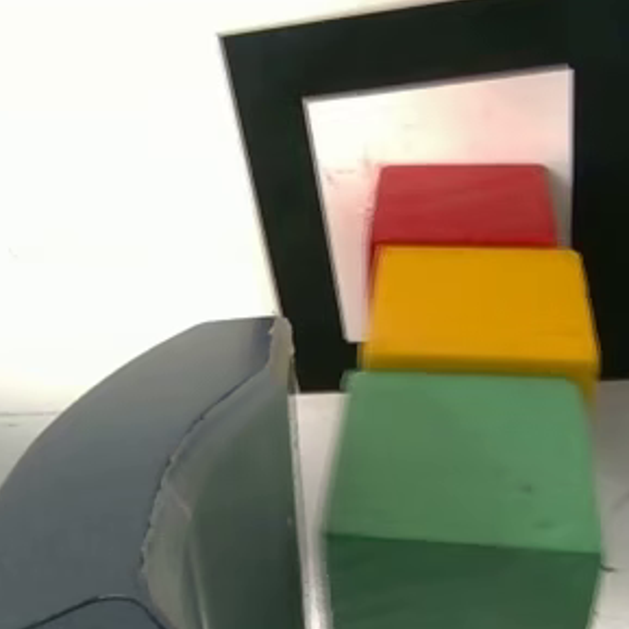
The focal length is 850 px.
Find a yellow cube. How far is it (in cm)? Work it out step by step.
Pixel: (453, 310)
Opposite edges: (372, 297), (593, 325)
Apparent size = √((593 − 372)² + (325 − 297)²) = 223 px
True size ≈ 4.0 cm
Depth = focal length × true size ÷ apparent size = 850 × 4.0 ÷ 223 = 15.2 cm
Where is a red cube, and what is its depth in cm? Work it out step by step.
Pixel: (440, 205)
Opposite edges: (373, 218), (548, 197)
Apparent size = √((548 − 373)² + (218 − 197)²) = 176 px
True size ≈ 4.0 cm
Depth = focal length × true size ÷ apparent size = 850 × 4.0 ÷ 176 = 19.3 cm
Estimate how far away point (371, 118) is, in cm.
20.4
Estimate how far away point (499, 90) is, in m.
0.195
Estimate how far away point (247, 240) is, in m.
0.231
